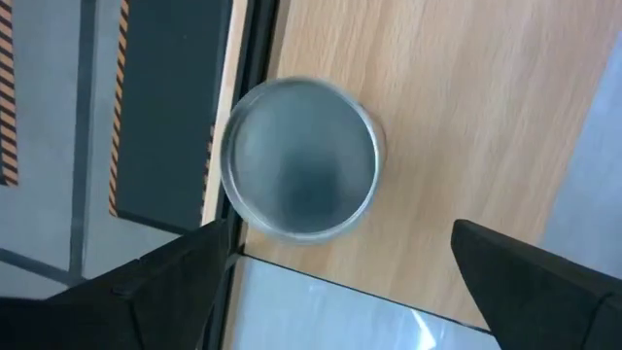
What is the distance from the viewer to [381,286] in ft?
0.732

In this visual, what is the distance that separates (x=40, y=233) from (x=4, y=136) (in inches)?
18.43

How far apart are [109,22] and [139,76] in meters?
0.258

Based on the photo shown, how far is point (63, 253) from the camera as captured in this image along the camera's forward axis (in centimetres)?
144.6

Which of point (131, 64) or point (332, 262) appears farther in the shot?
point (131, 64)

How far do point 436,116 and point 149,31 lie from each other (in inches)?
49.64

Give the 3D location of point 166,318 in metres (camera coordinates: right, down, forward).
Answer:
(-0.032, 0.031, 0.069)

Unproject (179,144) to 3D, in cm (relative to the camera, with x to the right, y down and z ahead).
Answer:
(-50.6, -12.7, 118.0)

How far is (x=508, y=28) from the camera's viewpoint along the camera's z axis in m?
0.186

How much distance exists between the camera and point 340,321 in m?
0.284

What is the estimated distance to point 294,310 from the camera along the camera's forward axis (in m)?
0.293

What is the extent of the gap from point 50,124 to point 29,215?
0.460 meters

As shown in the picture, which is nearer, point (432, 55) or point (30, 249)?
point (432, 55)

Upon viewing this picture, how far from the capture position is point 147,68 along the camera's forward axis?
116.2 cm

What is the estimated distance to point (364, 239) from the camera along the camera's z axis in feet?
0.726

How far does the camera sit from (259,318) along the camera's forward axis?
0.303 metres

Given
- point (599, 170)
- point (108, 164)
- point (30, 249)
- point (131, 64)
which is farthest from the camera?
point (30, 249)

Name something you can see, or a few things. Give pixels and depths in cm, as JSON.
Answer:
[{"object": "board", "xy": [457, 116], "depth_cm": 19.8}]
